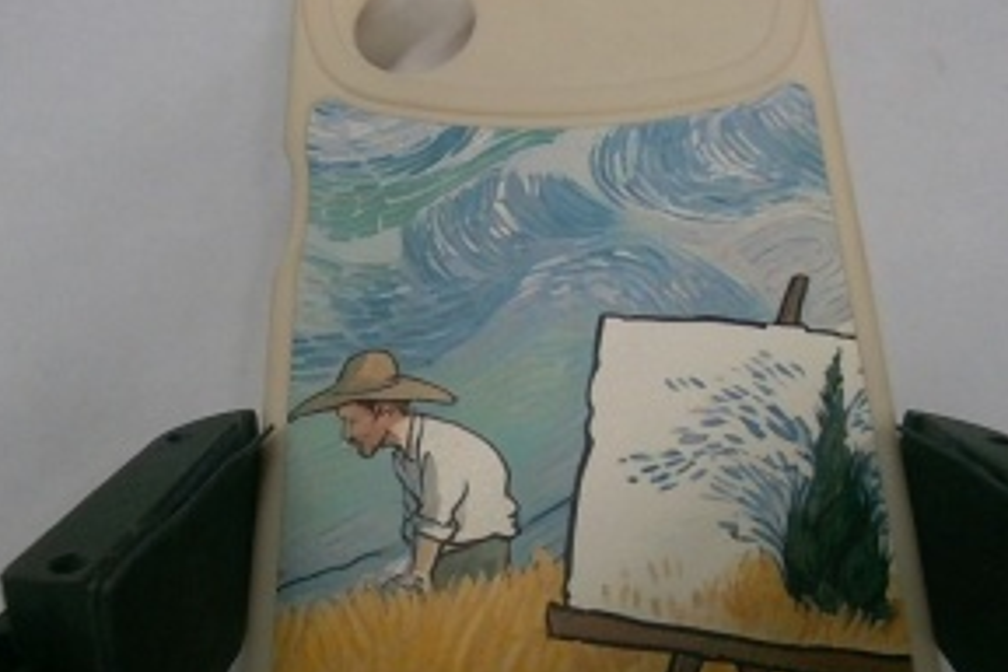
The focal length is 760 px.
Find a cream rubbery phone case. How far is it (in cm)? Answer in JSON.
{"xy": [593, 614], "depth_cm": 8.6}
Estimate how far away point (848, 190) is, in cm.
10.5
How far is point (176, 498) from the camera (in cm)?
7.3
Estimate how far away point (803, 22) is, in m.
0.114
